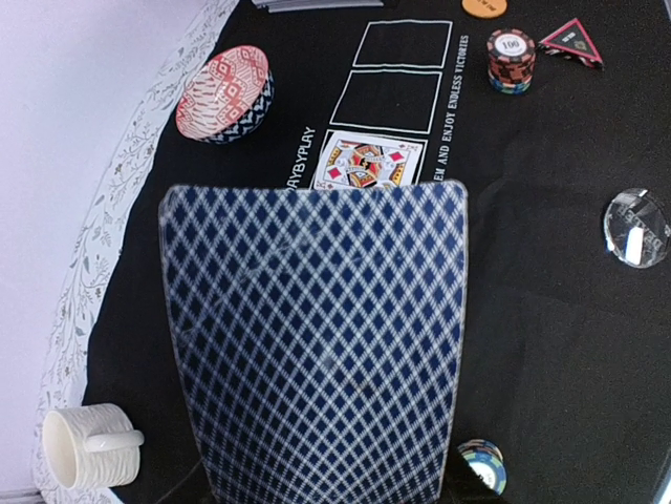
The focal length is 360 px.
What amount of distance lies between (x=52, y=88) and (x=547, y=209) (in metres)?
0.598

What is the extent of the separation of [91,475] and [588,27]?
67.9 centimetres

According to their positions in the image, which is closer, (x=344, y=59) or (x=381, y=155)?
(x=381, y=155)

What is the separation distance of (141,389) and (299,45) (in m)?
0.433

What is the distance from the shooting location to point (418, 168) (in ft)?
0.931

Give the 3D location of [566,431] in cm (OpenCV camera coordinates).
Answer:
(16.3, 12.8, 19.0)

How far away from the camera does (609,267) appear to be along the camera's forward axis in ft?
0.676

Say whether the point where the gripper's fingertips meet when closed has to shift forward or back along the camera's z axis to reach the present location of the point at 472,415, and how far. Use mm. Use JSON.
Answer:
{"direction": "forward", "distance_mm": 126}

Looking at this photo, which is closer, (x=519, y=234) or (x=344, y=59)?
(x=519, y=234)

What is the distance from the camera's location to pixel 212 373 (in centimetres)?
5.4

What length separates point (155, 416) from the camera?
1.043 ft

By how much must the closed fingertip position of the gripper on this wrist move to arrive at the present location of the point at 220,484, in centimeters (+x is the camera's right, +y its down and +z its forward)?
(-2.2, -0.5, -3.6)

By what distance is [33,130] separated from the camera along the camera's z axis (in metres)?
0.354

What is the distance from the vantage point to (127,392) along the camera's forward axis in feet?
1.119

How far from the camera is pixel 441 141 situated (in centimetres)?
28.1

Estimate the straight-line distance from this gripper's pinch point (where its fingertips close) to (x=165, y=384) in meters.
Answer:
0.300

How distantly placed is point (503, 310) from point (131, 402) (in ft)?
1.268

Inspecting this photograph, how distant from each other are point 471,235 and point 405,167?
7.8cm

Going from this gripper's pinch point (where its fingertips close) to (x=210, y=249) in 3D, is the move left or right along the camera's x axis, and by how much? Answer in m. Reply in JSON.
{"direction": "left", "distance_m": 0.019}

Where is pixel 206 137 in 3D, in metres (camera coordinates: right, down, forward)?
(-0.121, -0.105, 0.316)

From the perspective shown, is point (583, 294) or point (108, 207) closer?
point (583, 294)

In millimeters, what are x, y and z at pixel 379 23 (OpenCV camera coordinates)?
(52, -250, 345)

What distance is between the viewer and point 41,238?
1.340ft

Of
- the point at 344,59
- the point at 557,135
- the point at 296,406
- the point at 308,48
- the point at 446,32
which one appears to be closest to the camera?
the point at 296,406

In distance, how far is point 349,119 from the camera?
0.321 metres

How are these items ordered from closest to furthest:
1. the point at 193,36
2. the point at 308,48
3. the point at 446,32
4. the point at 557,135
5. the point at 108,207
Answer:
1. the point at 557,135
2. the point at 446,32
3. the point at 308,48
4. the point at 108,207
5. the point at 193,36

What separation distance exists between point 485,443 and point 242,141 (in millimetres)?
358
